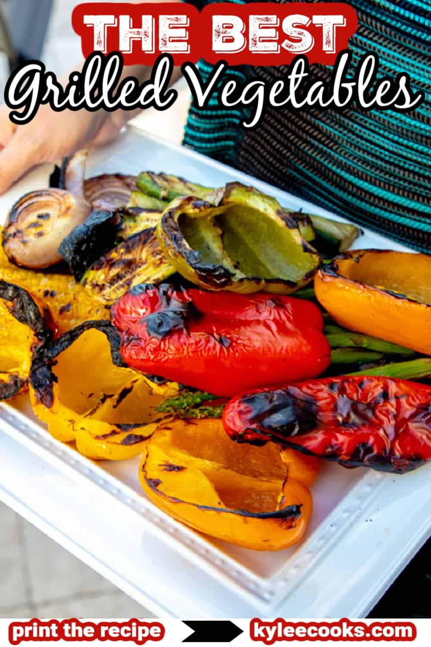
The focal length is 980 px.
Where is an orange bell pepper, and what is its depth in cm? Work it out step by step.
Location: (229, 484)
Endpoints: (145, 453), (310, 515)
Size in the image = √((310 − 145)² + (515 − 453)²) = 176 px
Actual size ≈ 8.1 cm
Distance = focal length × actual size / size in the image = 980 × 8.1 / 176 = 45.1 cm
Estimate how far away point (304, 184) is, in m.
0.660
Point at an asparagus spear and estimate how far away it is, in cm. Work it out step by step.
Location: (362, 341)
Endpoints: (323, 332), (414, 353)
Size in the image = √((414 − 323)² + (353 − 332)²) = 93 px
Actual size ≈ 4.6 cm
Distance = focal length × actual size / size in the image = 980 × 4.6 / 93 = 48.5 cm
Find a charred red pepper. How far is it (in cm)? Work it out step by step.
Location: (220, 337)
Endpoints: (113, 323), (329, 349)
Size in the image = √((329 − 113)² + (349 − 323)²) = 218 px
Actual size ≈ 10.2 cm
Distance = focal length × actual size / size in the image = 980 × 10.2 / 218 = 45.9 cm
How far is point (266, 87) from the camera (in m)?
0.540
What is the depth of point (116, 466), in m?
0.481
